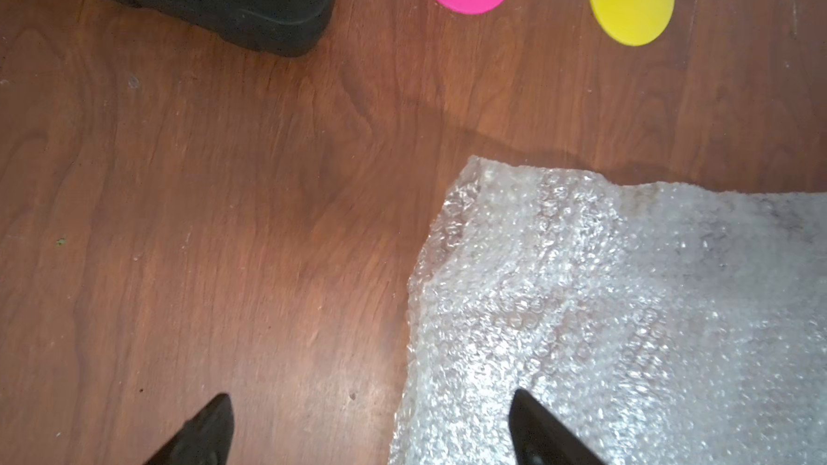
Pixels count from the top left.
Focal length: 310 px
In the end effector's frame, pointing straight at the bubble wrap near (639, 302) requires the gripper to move down.
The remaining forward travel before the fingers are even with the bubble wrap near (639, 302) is 11.5 centimetres.
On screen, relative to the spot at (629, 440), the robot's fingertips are higher.
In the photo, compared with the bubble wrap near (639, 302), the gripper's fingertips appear lower.
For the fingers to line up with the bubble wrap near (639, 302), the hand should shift 19.2 centimetres right.
